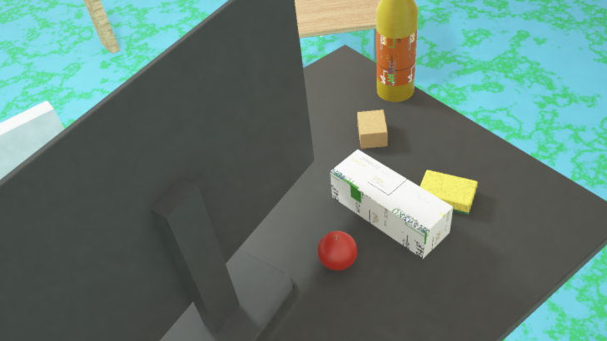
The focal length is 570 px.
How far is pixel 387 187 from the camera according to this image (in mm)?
923

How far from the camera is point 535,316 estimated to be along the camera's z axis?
183.2 cm

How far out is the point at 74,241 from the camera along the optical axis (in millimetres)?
573

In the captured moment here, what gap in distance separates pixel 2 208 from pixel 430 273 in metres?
0.612

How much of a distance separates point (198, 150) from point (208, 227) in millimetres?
100

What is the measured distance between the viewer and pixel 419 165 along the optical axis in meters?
1.040

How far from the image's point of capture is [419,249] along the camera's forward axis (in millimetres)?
892

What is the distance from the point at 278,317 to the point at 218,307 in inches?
3.79

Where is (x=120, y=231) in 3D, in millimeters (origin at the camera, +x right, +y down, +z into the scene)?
(-200, 68, 627)

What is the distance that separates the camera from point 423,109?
114.6 cm

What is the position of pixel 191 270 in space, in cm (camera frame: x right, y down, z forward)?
(-14.2, 12.6, 72.1)

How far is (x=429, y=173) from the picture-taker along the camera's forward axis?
988 mm

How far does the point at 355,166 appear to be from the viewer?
3.158 ft

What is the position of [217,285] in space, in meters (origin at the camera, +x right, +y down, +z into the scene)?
(-0.119, 0.159, 0.788)

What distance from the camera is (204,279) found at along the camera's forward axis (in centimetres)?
75.6

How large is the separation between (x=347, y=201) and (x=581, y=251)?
1.222 feet
